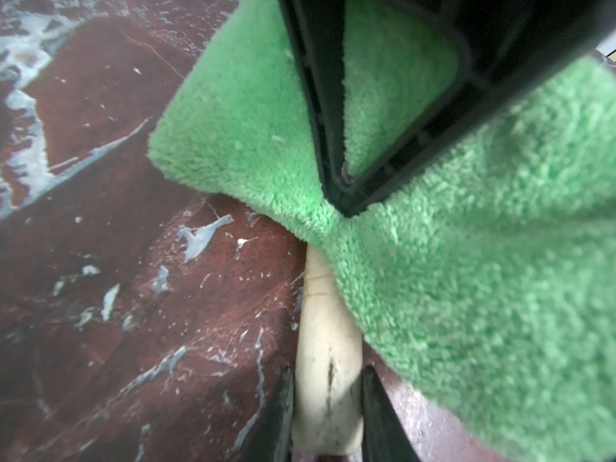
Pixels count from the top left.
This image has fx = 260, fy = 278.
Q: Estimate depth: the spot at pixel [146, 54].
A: approximately 0.156 m
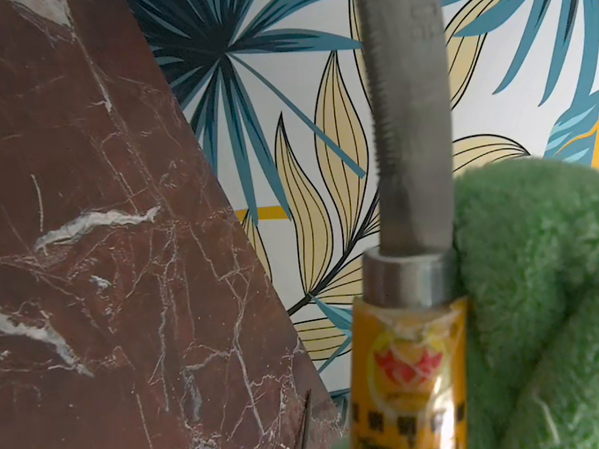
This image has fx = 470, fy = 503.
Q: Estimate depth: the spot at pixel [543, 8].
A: approximately 0.481 m
